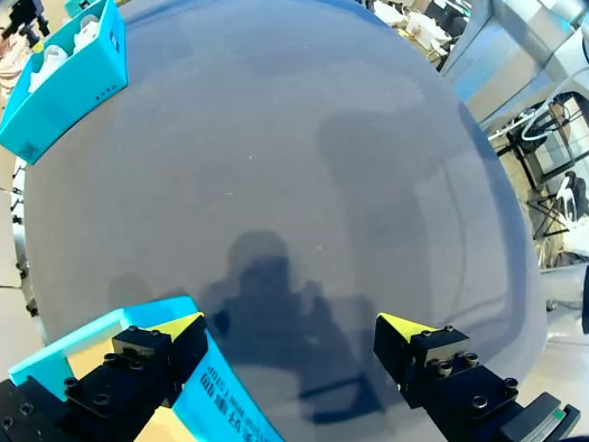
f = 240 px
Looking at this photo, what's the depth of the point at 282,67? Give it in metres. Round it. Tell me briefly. The z-distance from the camera to the point at 282,67 is 0.35 metres.
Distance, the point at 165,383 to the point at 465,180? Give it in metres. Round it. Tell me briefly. Straight-line distance, the point at 165,383 to the point at 465,180: 0.47 metres.
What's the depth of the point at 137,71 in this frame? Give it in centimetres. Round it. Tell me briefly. In camera coordinates, the point at 137,71 has a depth of 33 centimetres.
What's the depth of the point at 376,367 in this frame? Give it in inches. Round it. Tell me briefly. The distance from the camera to the point at 376,367 is 10 inches.
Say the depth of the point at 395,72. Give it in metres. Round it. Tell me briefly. The point at 395,72 sits 0.38 metres from the camera.
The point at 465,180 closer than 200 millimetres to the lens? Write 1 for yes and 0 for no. 0
